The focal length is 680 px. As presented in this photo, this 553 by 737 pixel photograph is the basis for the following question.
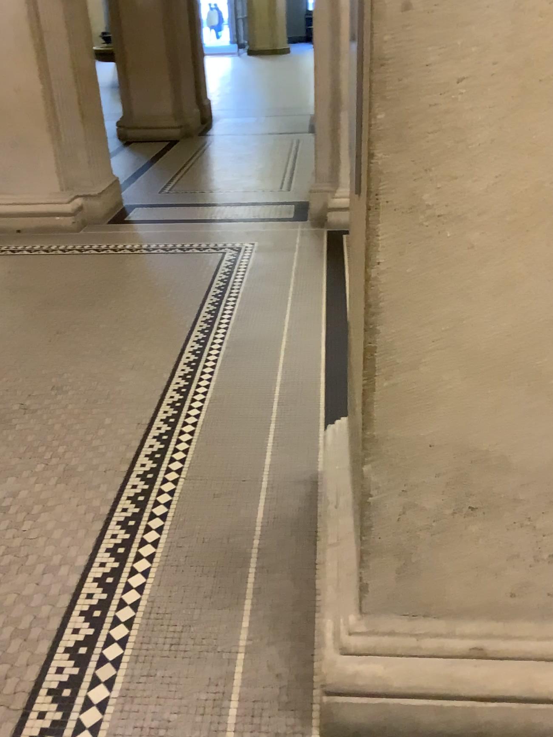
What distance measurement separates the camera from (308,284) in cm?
408

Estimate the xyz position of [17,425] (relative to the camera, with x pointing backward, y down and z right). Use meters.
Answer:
(-2.82, 0.24, -1.07)

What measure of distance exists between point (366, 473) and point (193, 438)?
1440mm

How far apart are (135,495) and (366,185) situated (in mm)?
1621

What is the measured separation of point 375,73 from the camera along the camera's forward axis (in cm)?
102

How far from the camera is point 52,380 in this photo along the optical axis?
3163 millimetres

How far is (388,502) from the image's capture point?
138cm

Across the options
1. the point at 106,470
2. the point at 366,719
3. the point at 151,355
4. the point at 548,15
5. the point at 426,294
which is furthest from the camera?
the point at 151,355

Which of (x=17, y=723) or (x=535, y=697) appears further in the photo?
(x=17, y=723)

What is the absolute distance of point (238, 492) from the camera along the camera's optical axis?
2.39 m

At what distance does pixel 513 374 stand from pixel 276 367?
2022mm

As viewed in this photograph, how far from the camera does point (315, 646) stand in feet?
5.56

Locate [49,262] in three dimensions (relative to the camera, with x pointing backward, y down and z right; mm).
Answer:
(-4694, -736, -1572)

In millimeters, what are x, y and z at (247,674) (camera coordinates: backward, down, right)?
(-1735, 775, -73)

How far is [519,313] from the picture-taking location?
1.17 meters

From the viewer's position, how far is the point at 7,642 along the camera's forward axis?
1.85 meters

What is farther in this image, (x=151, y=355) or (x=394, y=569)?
(x=151, y=355)

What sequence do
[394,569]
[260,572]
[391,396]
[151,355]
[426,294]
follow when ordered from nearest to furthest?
[426,294] → [391,396] → [394,569] → [260,572] → [151,355]

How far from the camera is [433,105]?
3.34ft

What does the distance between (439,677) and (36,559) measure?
1.27 m

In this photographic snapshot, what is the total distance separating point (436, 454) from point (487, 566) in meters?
0.32

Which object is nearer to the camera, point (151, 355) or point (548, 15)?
point (548, 15)

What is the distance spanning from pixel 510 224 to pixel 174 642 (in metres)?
1.38
